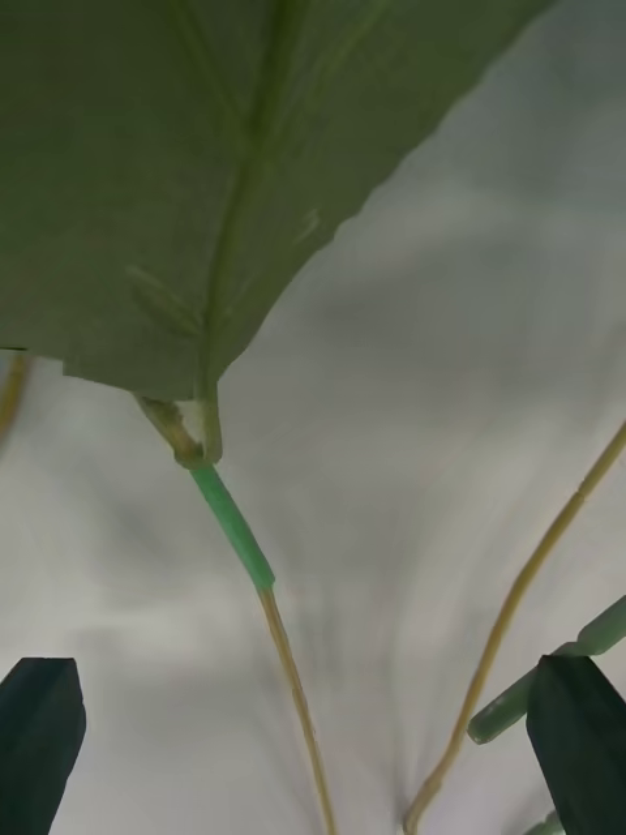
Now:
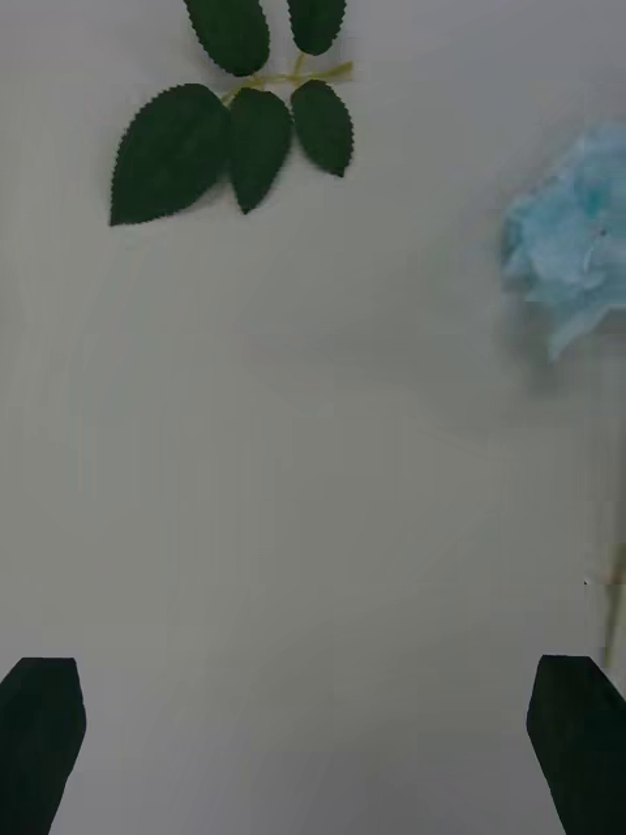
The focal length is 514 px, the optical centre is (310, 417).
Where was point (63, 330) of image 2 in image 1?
out of view
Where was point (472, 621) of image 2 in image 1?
out of view
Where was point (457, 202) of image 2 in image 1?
out of view
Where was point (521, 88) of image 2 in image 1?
out of view
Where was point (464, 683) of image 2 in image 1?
out of view
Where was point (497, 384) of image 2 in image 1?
out of view
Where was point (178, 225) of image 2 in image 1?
out of view
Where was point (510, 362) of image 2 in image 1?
out of view
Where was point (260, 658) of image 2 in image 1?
out of view
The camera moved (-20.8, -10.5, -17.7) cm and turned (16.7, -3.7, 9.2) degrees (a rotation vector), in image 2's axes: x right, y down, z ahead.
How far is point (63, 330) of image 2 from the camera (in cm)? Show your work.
Same point in image 1: out of view, so can't triangulate
Depth ≈ 23.9 cm
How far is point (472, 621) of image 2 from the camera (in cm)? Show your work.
Same point in image 1: out of view, so can't triangulate
Depth ≈ 26.8 cm
